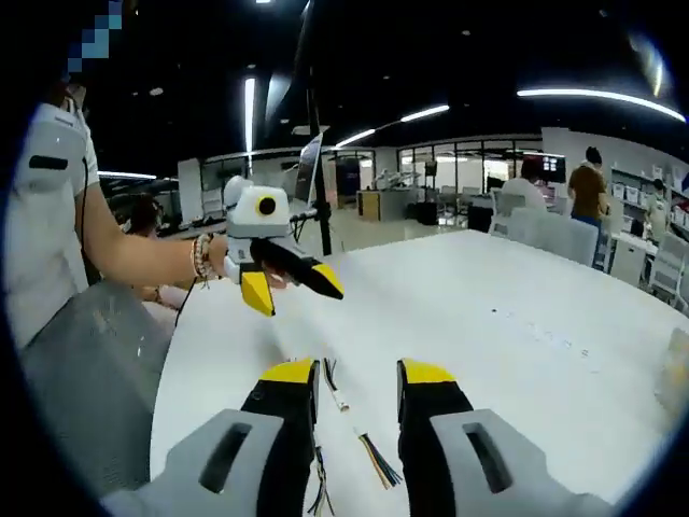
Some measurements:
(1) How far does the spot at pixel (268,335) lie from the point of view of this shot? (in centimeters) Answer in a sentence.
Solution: The camera is separated from the spot at pixel (268,335) by 35.7 cm.
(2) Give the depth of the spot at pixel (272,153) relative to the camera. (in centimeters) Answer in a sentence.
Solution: The range from the camera to the spot at pixel (272,153) is 547.3 cm.
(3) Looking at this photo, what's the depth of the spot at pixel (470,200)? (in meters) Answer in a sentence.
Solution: The distance between the lens and the spot at pixel (470,200) is 4.258 m.
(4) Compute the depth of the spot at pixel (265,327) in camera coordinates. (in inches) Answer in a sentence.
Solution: The spot at pixel (265,327) is at a depth of 14.9 in.
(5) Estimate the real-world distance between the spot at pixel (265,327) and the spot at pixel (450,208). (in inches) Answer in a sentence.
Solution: The 3D distance between the spot at pixel (265,327) and the spot at pixel (450,208) comes to 204.6 in.
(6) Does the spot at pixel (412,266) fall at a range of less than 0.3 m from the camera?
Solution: Nope.
